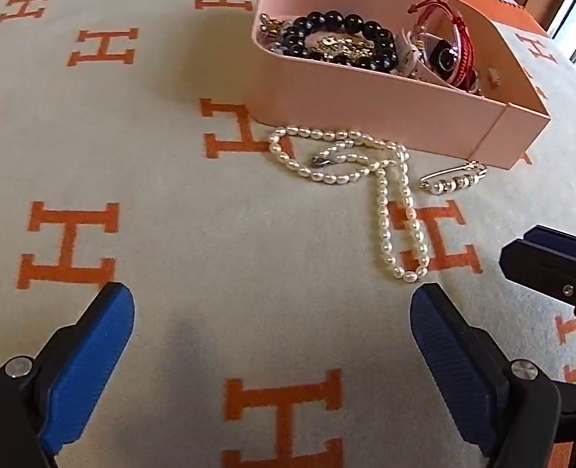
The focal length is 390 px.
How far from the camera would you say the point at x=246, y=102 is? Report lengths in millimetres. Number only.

203

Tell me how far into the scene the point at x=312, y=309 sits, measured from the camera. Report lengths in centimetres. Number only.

16.0

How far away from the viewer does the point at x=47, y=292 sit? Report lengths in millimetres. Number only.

140

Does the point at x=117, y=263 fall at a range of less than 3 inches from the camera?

no

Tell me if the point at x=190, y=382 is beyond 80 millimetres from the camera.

yes

